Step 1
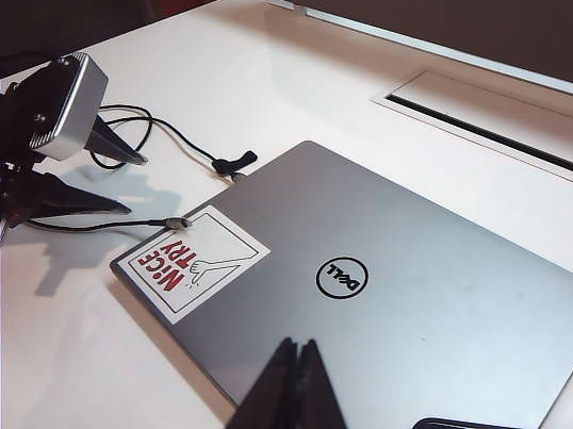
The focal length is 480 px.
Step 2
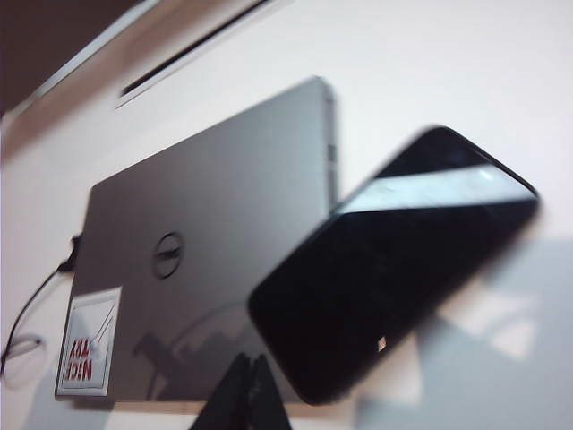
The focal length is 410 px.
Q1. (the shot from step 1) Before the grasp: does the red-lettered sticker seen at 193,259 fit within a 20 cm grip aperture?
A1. Yes

